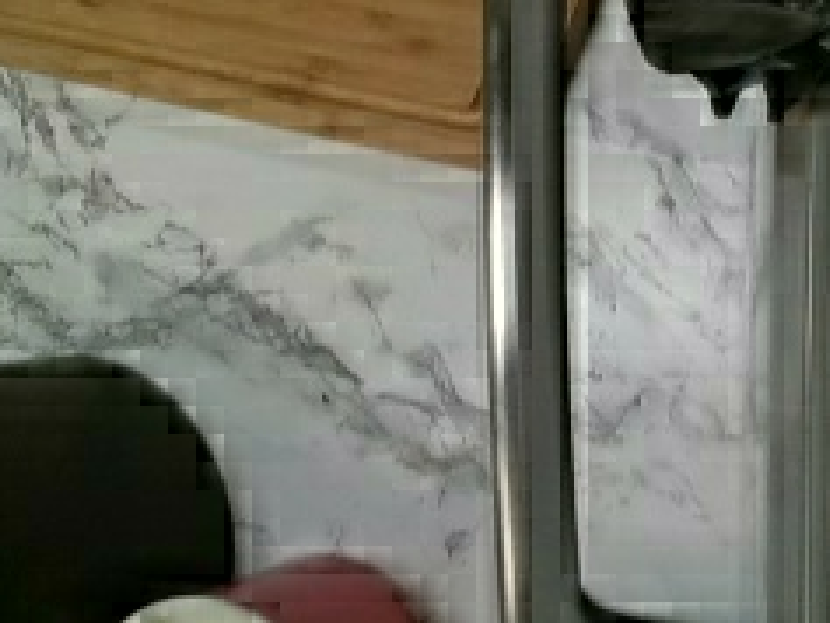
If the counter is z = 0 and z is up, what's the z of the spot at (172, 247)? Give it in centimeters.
approx. 0.0 cm
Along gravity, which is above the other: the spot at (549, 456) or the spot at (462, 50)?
the spot at (549, 456)
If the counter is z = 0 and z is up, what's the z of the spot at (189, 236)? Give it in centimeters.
approx. 0.0 cm
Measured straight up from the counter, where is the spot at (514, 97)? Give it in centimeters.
approx. 23.0 cm
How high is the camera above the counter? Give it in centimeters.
approx. 40.3 cm
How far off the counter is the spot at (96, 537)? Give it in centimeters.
approx. 7.5 cm
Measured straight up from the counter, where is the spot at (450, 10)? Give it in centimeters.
approx. 1.8 cm
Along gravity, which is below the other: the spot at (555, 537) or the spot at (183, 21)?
the spot at (183, 21)
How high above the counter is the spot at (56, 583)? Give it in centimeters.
approx. 9.9 cm
